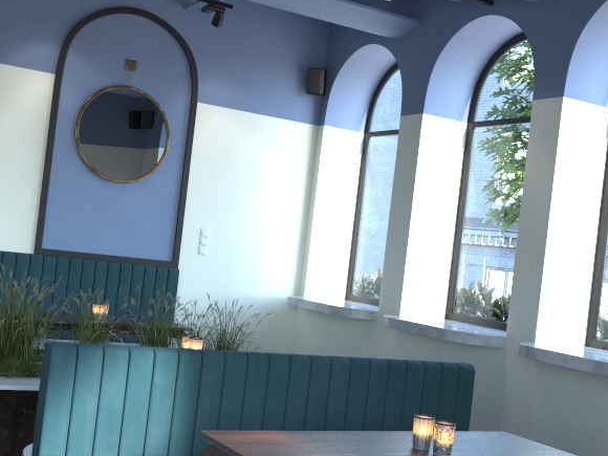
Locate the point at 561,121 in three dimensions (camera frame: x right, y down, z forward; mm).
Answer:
(1747, -726, 6300)

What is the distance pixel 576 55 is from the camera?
20.6ft

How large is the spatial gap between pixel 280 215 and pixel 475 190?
6.86 feet

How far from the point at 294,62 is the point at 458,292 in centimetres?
285

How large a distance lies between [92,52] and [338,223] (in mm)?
2848

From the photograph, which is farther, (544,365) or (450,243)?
(450,243)

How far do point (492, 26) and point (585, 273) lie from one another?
7.08 feet

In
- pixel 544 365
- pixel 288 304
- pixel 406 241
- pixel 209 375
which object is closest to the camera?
pixel 209 375

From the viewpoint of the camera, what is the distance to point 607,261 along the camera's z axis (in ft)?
21.1

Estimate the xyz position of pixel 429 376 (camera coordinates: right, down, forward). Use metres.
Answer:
(0.63, 0.75, 4.64)

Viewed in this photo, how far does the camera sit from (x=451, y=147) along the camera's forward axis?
7842 millimetres

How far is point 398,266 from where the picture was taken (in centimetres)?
773

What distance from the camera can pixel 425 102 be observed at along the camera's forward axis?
302 inches

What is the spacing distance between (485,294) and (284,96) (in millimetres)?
2870

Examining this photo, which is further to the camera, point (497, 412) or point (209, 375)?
point (497, 412)

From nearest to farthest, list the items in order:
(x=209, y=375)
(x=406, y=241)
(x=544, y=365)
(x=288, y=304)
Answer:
(x=209, y=375), (x=544, y=365), (x=406, y=241), (x=288, y=304)

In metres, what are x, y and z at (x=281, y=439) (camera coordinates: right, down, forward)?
(-0.08, 0.76, 3.32)

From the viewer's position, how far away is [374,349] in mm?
7897

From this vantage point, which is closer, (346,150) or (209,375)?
(209,375)

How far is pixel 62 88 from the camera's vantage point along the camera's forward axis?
795 cm

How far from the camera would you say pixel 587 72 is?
20.9ft

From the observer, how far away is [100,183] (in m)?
8.14

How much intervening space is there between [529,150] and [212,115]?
3.26 metres
